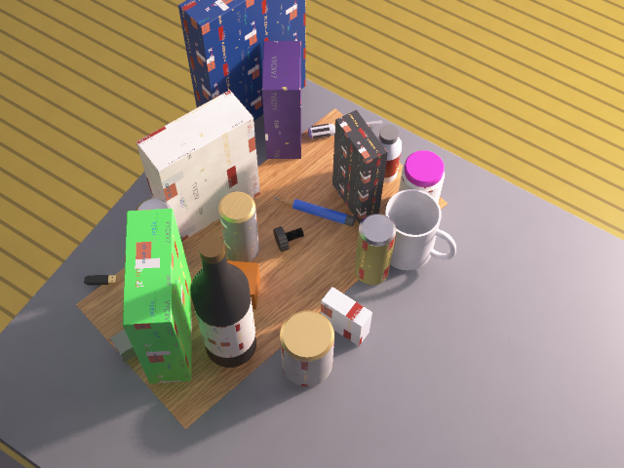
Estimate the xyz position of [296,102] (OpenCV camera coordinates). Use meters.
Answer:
(-0.023, -0.199, 1.307)

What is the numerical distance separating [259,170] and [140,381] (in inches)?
15.76

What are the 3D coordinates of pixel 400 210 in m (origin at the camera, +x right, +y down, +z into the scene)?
(0.136, -0.037, 1.326)

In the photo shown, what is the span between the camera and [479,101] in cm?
228.8

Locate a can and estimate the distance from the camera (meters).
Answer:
[307,348], 1.156 meters

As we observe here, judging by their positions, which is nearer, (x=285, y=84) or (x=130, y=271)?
(x=130, y=271)

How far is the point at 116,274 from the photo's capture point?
4.367ft

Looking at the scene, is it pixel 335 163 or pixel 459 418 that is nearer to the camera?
pixel 459 418

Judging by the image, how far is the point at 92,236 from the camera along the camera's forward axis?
1365 mm

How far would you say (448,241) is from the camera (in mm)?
1263

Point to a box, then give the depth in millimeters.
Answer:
(358, 165), 1259 millimeters

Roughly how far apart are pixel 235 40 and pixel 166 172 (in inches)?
9.42

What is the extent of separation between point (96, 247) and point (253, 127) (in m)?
0.329

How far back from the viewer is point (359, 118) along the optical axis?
126.1 centimetres

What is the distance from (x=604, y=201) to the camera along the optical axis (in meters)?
2.137

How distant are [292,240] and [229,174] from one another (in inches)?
5.65

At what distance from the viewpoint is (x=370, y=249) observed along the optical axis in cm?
122.1

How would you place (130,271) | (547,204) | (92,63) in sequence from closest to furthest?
(130,271)
(547,204)
(92,63)

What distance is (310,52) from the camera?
2.369m
